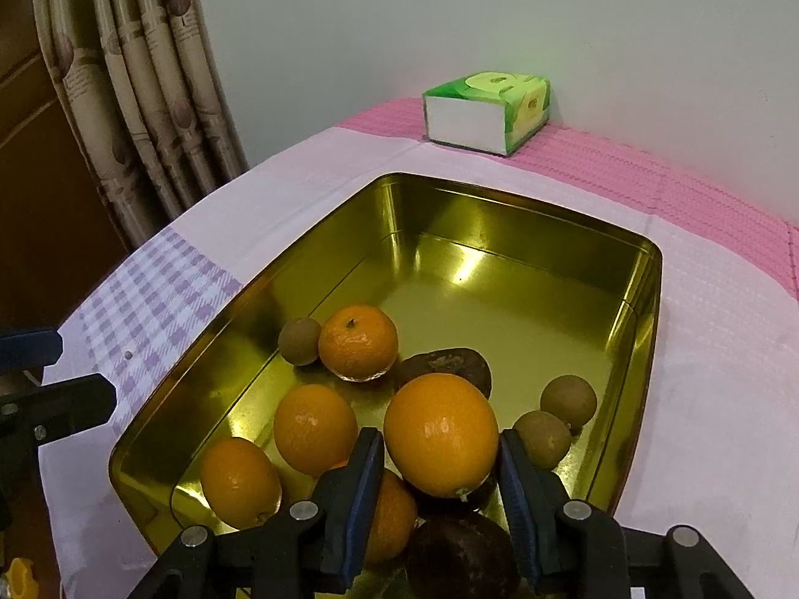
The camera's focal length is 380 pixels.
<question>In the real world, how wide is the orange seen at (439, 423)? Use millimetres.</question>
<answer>32</answer>
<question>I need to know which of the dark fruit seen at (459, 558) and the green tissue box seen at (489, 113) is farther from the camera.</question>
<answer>green tissue box</answer>
